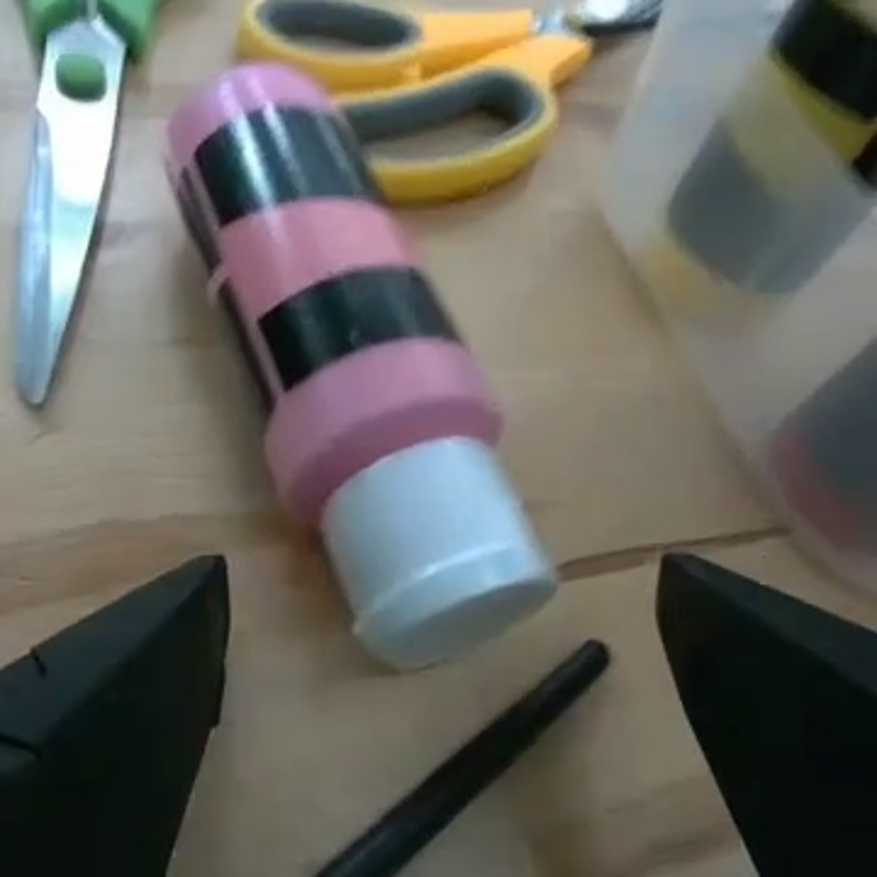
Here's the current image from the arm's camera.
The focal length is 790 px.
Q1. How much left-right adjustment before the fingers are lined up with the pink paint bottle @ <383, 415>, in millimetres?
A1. 9 millimeters left

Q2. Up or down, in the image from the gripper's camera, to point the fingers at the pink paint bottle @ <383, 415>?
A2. up

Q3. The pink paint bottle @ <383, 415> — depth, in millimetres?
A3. approximately 103 millimeters

